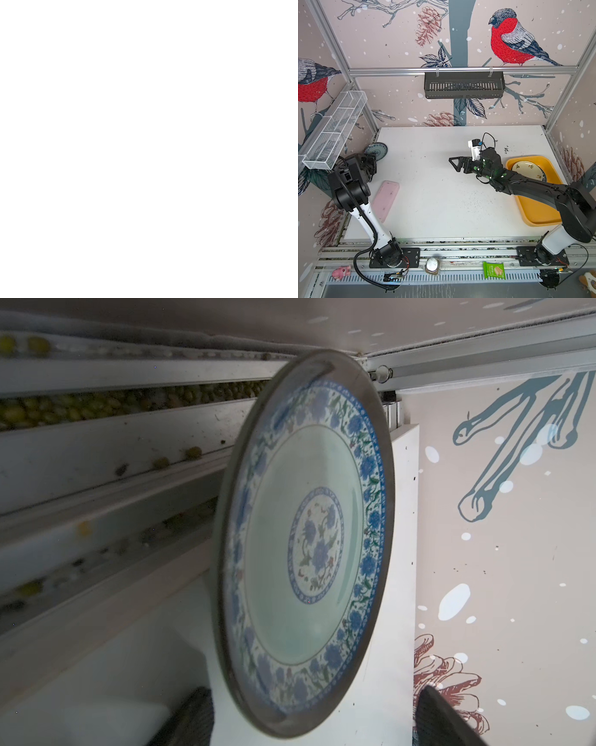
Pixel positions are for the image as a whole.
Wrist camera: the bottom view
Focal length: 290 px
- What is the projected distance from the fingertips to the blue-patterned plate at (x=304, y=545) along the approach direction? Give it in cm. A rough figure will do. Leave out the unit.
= 5
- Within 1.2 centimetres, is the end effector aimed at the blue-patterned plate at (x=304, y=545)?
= Nope.
